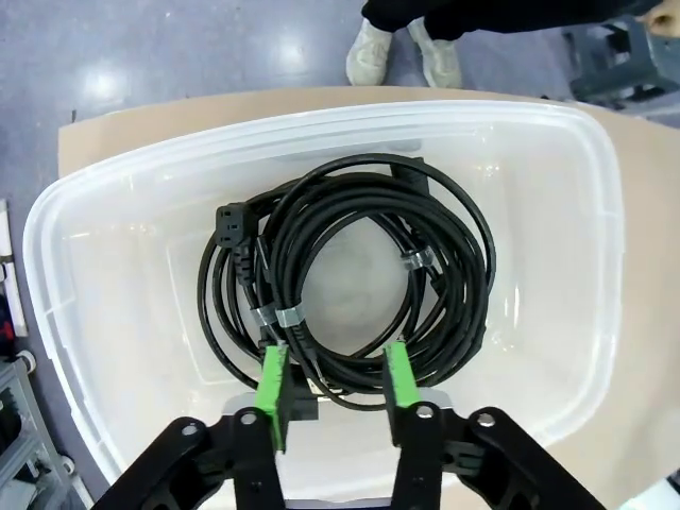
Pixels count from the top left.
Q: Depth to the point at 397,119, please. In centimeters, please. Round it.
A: 17 centimeters
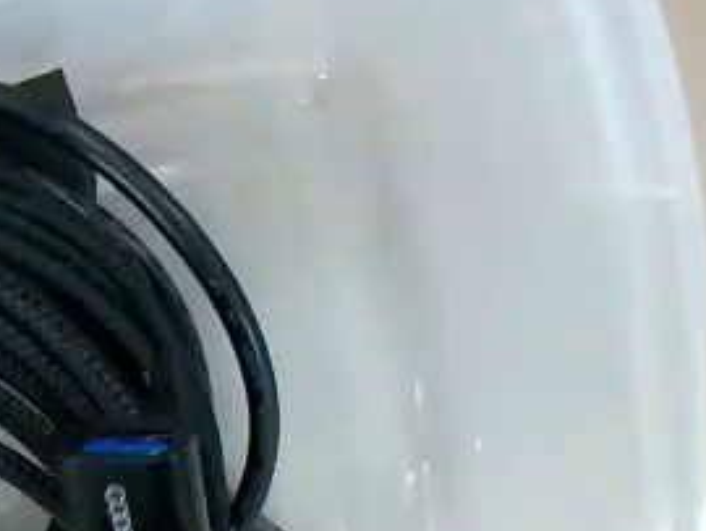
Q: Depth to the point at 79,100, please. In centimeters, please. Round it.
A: 22 centimeters
